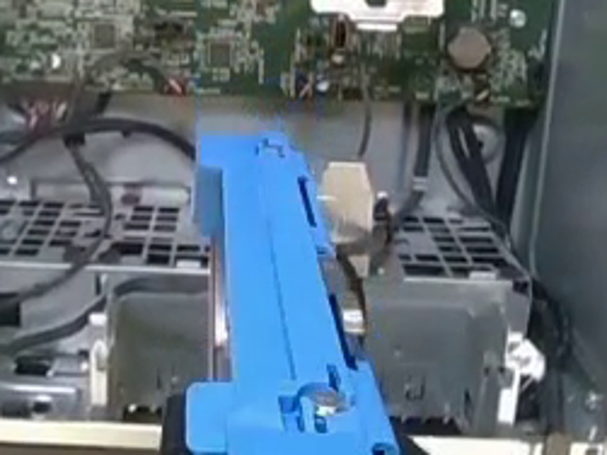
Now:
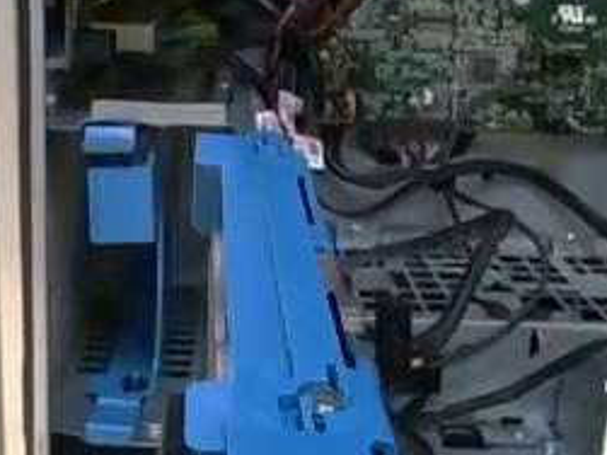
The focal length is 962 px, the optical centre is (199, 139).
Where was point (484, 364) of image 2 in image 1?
[56, 301]
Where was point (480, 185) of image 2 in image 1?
[116, 141]
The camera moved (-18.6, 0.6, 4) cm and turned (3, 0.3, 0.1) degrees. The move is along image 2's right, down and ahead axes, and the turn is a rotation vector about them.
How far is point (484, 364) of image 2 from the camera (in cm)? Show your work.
Match in image 1: (56, 301)
Lens distortion: small
With the camera's turn undone = (56, 301) rotated by (-3, -0.3, -0.1) degrees = (50, 354)
Disparity in x = 50 - 484 = -434 px
Pixels from centre = 50 - 199 = -149 px
Depth = (focal length * move right - pixels from centre * move ahead) / disparity = (962 * (-18.6) - (-149) * 4) / (-434) = (-17893.2 - (-596)) / (-434) = -17297.2 / (-434) = 39.9 cm
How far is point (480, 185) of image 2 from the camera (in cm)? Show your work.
Match in image 1: (116, 141)
Lens distortion: small
With the camera's turn undone = (116, 141) rotated by (-3, -0.3, -0.1) degrees = (111, 192)
Disparity in x = 111 - 480 = -369 px
Pixels from centre = 111 - 199 = -88 px
Depth = (focal length * move right - pixels from centre * move ahead) / disparity = (962 * (-18.6) - (-88) * 4) / (-369) = (-17893.2 - (-352)) / (-369) = -17541.2 / (-369) = 47.5 cm
